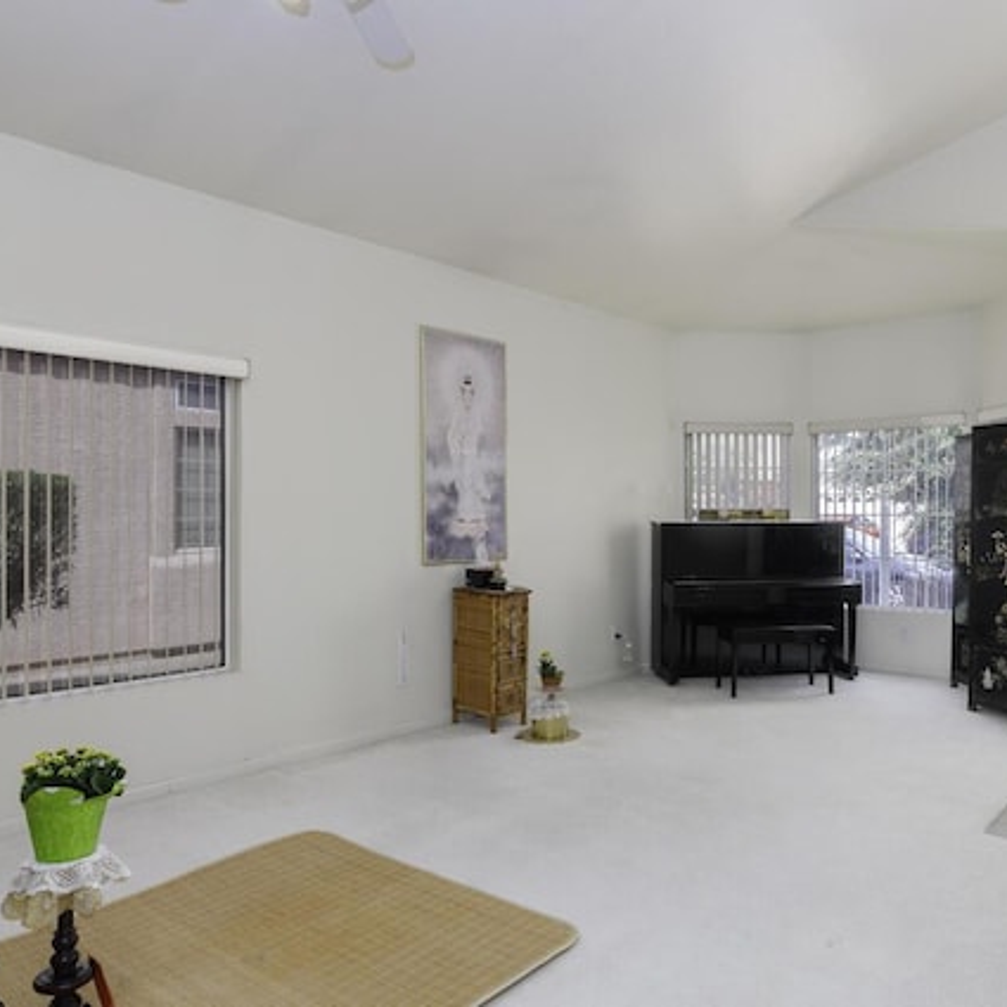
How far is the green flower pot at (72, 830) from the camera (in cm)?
206.2
